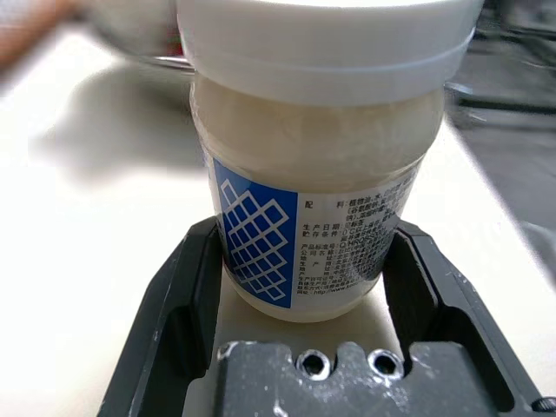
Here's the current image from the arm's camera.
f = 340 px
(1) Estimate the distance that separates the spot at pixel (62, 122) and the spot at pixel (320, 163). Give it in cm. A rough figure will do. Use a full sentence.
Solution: The distance separating the spot at pixel (62, 122) and the spot at pixel (320, 163) is roughly 18 centimetres.
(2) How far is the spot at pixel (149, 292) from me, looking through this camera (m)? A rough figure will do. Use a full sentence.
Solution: The camera is separated from the spot at pixel (149, 292) by 0.07 metres.
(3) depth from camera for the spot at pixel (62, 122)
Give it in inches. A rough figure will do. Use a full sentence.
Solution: The distance from the camera to the spot at pixel (62, 122) is 7 inches.
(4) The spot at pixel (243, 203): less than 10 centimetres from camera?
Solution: Yes
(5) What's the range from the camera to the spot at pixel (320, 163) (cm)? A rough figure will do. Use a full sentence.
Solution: The camera is separated from the spot at pixel (320, 163) by 6 centimetres.
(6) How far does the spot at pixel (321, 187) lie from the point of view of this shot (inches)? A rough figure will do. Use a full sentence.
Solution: The estimated depth of the spot at pixel (321, 187) from the camera is 3 inches.
